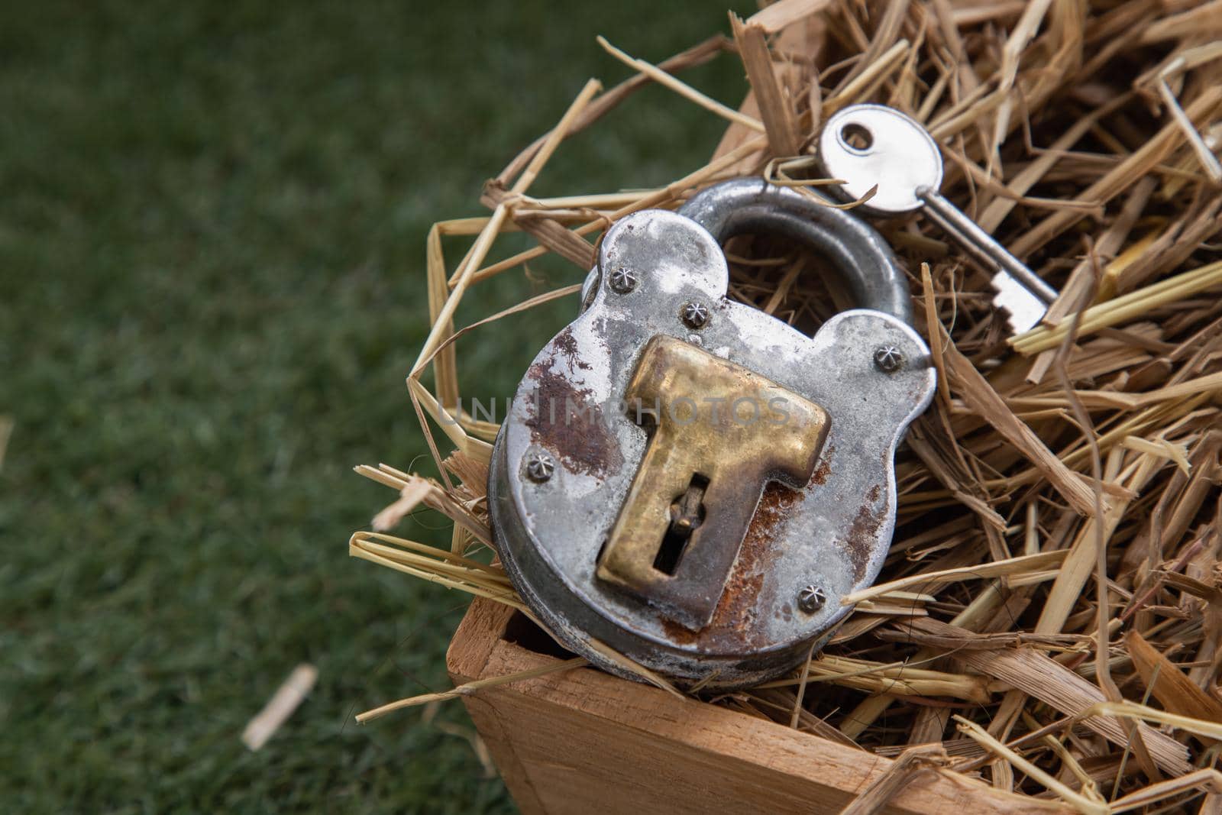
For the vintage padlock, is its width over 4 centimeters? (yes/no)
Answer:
yes
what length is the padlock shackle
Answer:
3.7 centimeters
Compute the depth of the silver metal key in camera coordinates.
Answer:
27.1 centimeters
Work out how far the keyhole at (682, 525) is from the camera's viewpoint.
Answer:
23.6 centimeters
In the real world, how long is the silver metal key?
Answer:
4.8 centimeters
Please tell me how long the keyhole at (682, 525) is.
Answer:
1.6 centimeters
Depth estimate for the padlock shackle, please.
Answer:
26.5 centimeters
